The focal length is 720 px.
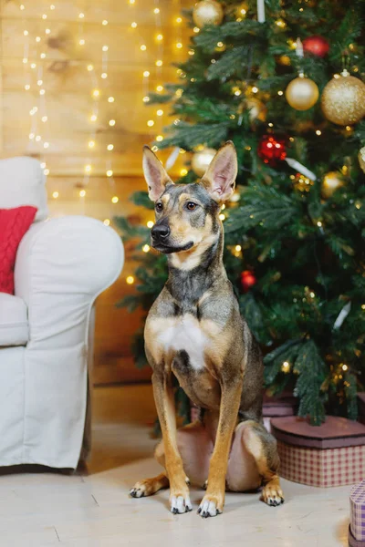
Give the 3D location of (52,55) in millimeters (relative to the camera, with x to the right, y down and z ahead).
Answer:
(-643, -1081, 3568)

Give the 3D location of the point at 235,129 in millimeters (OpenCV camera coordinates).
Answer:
(200, -541, 2699)

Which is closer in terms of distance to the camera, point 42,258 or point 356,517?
point 356,517

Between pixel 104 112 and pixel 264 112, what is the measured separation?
1167 mm

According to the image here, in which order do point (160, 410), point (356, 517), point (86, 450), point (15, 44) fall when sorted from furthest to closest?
point (15, 44)
point (86, 450)
point (160, 410)
point (356, 517)

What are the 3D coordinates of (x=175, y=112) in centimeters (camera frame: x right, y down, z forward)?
(-3, -63, 280)

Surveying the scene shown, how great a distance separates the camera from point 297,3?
2.69 m

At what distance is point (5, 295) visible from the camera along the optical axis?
2.39 metres

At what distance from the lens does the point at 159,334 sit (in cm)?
210

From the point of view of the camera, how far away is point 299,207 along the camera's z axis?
254 centimetres

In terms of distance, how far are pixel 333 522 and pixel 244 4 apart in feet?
6.53

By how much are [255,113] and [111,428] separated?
4.74 feet

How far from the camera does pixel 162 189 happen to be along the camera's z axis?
7.36ft

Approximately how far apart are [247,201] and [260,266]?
0.34 meters

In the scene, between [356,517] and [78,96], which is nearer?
[356,517]

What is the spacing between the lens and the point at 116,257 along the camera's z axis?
2418 millimetres

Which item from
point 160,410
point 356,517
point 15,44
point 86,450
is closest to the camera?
point 356,517

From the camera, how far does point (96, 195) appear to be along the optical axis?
3.66 m

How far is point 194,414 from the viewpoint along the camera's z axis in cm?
283

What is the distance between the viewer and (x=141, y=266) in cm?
306

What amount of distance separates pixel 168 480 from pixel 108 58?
224 centimetres

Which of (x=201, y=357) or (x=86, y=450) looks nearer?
(x=201, y=357)

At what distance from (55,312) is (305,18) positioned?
1407 mm
